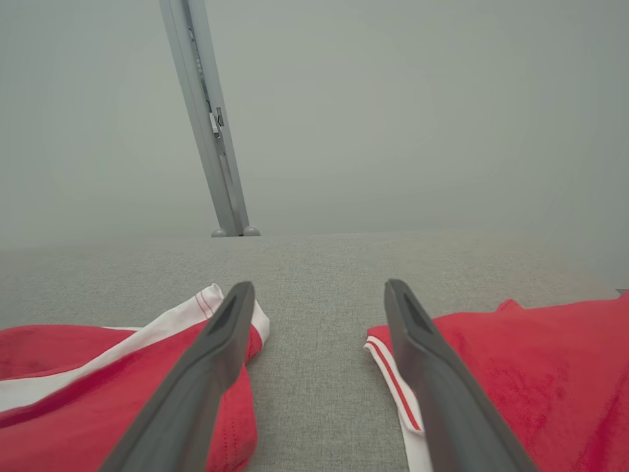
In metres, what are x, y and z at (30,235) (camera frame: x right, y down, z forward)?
(-0.747, -0.002, 0.835)

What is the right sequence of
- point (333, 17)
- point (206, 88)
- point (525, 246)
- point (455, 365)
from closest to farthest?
point (455, 365)
point (525, 246)
point (333, 17)
point (206, 88)

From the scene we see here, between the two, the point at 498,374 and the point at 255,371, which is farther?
the point at 255,371

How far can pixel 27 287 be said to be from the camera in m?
0.375

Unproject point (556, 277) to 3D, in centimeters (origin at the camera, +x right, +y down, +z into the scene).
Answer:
(25.8, 4.4, 33.8)

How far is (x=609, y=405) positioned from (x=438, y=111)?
563 millimetres

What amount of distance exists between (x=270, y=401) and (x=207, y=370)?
6.73 inches

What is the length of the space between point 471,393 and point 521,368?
0.167 meters

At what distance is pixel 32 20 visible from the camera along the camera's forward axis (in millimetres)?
596

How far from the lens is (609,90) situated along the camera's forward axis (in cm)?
56.1

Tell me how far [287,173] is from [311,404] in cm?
55.4

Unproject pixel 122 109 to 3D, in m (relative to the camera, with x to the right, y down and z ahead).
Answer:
(-0.384, -0.253, 0.662)

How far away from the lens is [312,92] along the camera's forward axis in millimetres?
626

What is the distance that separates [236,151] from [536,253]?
0.570 meters

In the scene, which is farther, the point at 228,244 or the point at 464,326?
the point at 228,244

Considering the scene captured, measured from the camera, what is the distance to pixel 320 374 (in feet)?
0.776

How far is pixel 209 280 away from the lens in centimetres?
35.5

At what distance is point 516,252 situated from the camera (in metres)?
0.389

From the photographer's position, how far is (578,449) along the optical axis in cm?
14.7

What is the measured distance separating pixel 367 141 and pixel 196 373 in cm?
63.9

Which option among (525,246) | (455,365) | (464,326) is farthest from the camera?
(525,246)

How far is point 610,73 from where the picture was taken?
55.0cm

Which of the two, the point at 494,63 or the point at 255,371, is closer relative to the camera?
the point at 255,371
